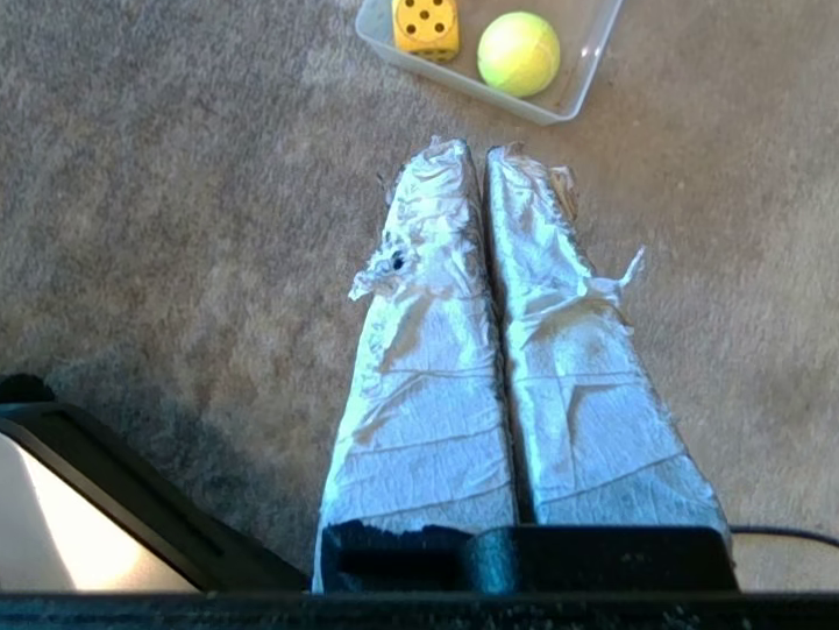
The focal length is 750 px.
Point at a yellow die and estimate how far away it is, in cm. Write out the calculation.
Position in the image: (424, 16)
Edge pixels: (393, 23), (457, 23)
Size in pixels = 457 - 393 = 64 px
Real size ≈ 5.1 cm
Depth = focal length × real size / size in pixels = 750 × 5.1 / 64 = 59.8 cm
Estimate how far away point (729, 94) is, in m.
0.633
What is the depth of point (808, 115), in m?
0.630
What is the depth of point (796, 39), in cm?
63.7
